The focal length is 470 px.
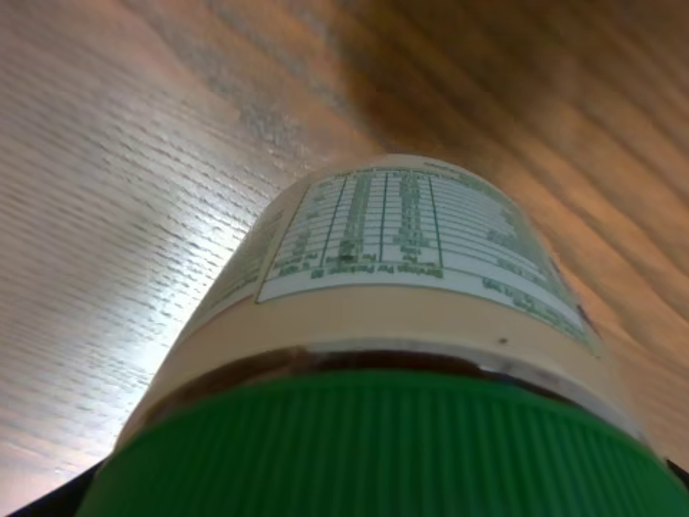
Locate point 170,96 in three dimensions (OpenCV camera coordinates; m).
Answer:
(-0.055, -0.051, 0.150)

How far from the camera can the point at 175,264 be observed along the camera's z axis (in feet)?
0.580

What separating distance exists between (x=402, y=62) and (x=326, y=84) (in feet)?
0.083

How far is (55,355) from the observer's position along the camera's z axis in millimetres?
193

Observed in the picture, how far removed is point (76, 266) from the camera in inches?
6.93

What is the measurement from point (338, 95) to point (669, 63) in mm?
112

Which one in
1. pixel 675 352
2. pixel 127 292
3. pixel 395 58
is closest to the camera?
pixel 395 58

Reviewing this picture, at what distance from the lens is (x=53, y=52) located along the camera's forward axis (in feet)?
0.474

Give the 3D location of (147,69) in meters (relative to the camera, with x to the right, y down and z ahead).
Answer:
(-0.060, -0.058, 0.147)

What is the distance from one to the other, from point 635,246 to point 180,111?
0.577ft

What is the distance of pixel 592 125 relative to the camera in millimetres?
157

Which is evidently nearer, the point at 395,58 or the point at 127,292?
the point at 395,58

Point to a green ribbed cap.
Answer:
[376,445]

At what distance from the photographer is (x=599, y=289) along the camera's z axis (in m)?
0.187

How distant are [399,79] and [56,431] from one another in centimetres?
20.5

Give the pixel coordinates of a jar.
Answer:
[398, 273]

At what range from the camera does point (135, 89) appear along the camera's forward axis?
0.490 ft

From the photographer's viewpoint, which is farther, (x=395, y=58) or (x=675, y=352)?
(x=675, y=352)

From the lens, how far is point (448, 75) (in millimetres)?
149
